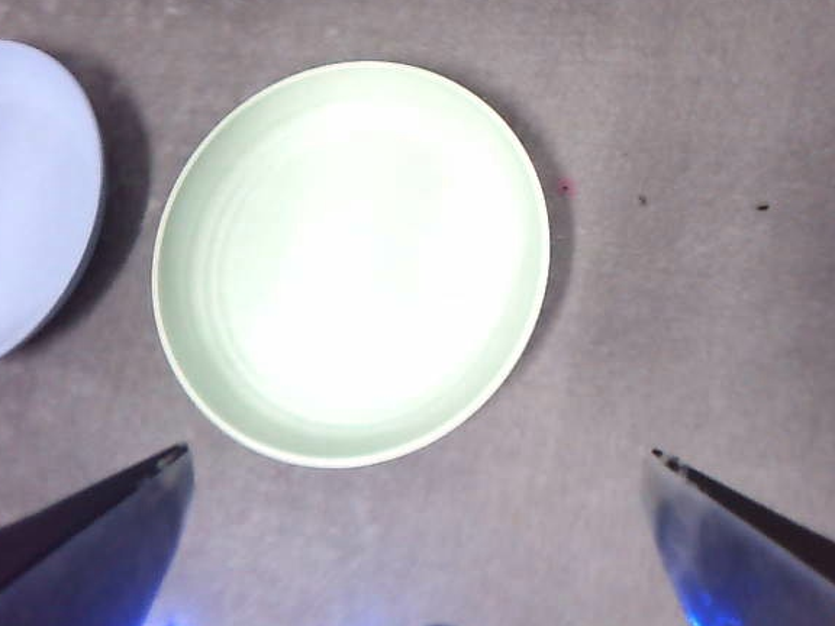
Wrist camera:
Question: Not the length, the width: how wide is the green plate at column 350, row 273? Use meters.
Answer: About 0.20 meters.

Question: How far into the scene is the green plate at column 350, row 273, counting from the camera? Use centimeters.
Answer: About 34 centimeters.

